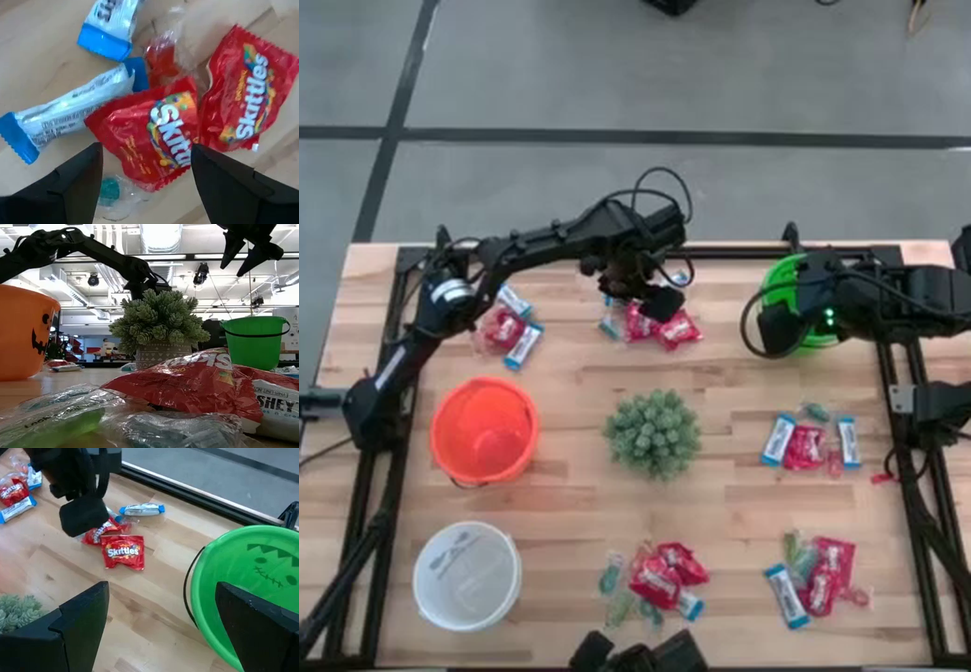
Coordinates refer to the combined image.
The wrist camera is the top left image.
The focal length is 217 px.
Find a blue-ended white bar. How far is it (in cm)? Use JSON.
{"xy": [109, 22], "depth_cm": 11.3}
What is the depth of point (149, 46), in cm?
13.0
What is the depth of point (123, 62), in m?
0.124
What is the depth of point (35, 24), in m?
0.123
